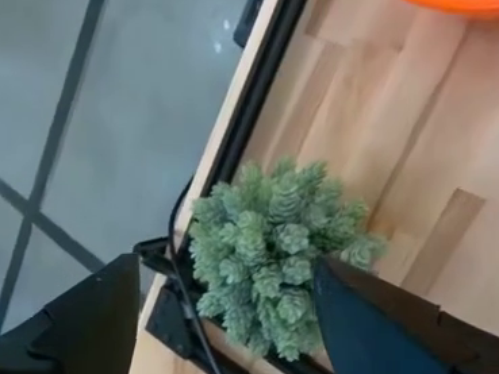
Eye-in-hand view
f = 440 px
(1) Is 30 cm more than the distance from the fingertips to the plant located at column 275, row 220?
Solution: Yep
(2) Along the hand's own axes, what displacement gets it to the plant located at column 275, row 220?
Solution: 5.1 cm to the right, 6.5 cm down and 18.8 cm forward
